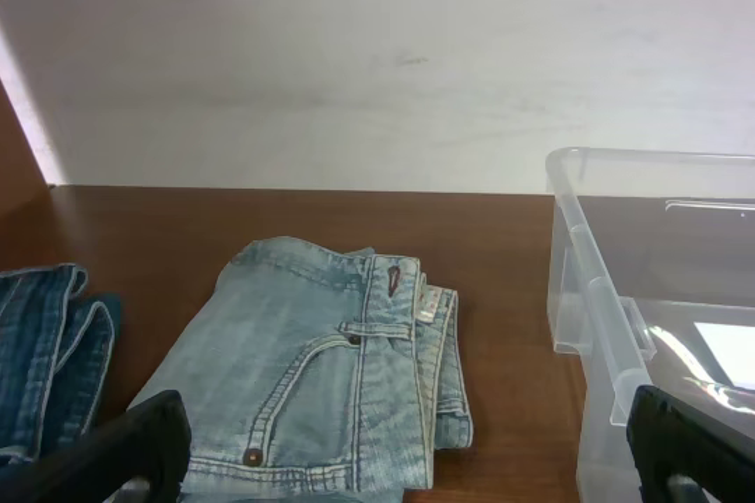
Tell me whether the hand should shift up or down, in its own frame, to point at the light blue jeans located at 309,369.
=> In the end effector's frame, the vertical direction toward the light blue jeans located at 309,369 is down.
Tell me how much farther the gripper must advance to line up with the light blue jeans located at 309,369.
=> Moving straight along its axis, the tool tip reaches the level of the light blue jeans located at 309,369 after 16.1 cm.
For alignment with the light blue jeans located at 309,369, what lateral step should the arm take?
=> The horizontal offset in the image from the tool tip to the light blue jeans located at 309,369 is 6.7 cm to the left.
